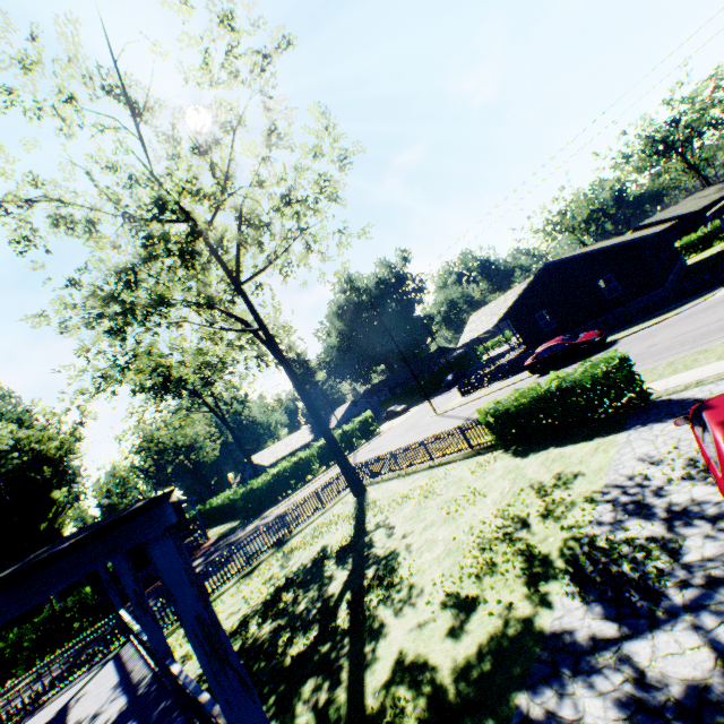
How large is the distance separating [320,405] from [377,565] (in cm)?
6641

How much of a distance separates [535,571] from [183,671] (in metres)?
6.11

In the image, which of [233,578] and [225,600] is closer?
[225,600]

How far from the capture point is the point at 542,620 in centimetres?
563

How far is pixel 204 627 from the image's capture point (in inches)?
120

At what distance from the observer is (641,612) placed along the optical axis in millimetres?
4871

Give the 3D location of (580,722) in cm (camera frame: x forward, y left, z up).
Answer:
(405, -245, -403)

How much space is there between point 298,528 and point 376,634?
13.9 meters

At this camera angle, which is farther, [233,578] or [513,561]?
[233,578]

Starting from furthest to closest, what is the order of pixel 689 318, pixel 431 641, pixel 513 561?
pixel 689 318, pixel 513 561, pixel 431 641

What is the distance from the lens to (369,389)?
246 feet

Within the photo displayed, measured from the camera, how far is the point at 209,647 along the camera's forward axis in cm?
302

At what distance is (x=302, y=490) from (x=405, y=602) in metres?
27.9

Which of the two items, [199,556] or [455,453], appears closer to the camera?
[455,453]

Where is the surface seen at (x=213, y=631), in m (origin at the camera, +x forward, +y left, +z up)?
(3.08, 1.27, -2.30)

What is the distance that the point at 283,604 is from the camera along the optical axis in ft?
38.1

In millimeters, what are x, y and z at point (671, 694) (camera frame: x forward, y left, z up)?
(3848, -3289, -3529)

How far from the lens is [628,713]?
389cm

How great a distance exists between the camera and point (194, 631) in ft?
9.87

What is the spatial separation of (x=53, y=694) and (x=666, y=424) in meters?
20.5

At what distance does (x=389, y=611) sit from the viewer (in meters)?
8.07

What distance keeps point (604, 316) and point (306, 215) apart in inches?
911

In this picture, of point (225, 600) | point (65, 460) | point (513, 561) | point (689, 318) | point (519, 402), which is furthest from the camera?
point (65, 460)
